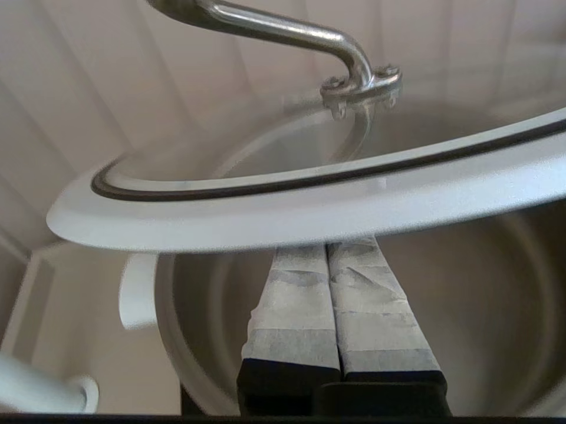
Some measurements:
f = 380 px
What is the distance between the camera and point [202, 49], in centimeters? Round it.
38 cm or so.
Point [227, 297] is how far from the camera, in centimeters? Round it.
Roughly 34 cm from the viewpoint.
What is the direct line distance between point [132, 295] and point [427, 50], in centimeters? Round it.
approx 40 cm
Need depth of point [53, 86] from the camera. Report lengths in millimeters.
Roughly 380 mm.
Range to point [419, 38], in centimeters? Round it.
Close to 42 cm.
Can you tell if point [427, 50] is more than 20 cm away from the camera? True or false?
true
